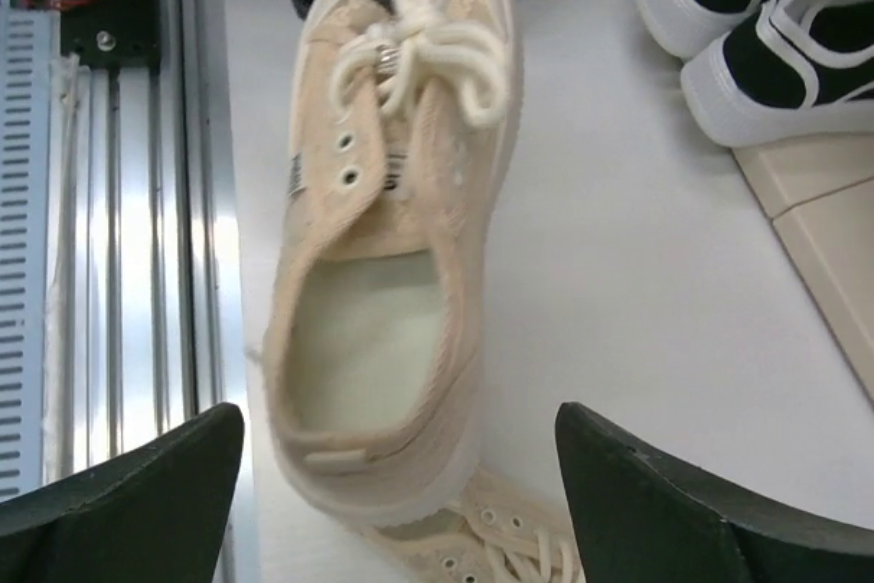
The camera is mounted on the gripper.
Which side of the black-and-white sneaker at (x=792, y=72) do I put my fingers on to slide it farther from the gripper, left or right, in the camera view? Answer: left
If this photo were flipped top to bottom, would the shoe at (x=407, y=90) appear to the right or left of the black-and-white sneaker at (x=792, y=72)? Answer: left
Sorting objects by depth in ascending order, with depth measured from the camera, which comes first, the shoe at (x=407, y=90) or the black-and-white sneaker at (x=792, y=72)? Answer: the shoe
